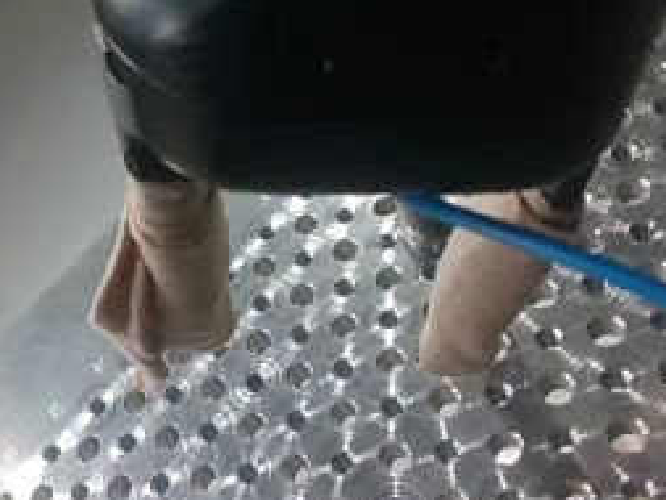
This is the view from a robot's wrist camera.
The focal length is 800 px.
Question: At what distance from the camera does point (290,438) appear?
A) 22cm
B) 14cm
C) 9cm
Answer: A

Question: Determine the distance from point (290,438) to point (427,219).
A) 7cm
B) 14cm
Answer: A

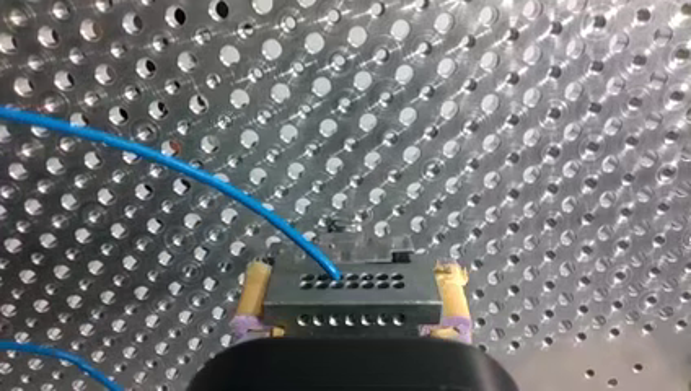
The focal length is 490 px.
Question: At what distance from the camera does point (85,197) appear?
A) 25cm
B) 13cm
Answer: A

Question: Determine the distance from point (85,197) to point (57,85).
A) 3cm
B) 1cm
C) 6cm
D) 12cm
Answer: C

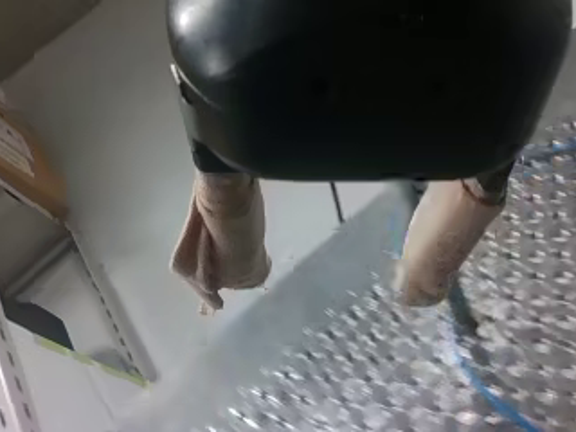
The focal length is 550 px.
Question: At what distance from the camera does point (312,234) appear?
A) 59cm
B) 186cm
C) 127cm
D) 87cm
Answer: C

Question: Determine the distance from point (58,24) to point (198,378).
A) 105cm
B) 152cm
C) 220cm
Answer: C

